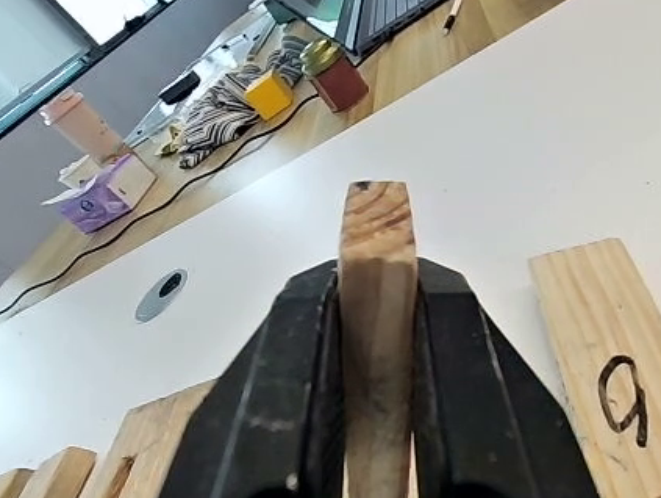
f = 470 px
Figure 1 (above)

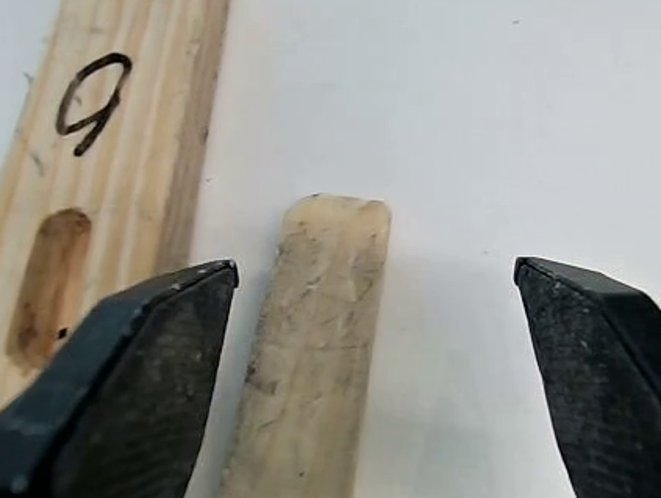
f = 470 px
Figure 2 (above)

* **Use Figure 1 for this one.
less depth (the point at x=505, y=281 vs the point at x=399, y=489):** The point at x=399, y=489
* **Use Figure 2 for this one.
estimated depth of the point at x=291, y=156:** 137mm
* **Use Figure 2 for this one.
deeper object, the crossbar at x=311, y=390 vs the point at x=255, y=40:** The point at x=255, y=40
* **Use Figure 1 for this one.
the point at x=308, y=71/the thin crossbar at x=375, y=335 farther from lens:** The point at x=308, y=71
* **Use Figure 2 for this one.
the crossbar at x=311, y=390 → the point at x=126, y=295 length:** 45mm
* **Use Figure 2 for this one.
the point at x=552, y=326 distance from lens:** 82mm
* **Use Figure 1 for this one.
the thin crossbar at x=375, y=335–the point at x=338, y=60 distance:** 495mm
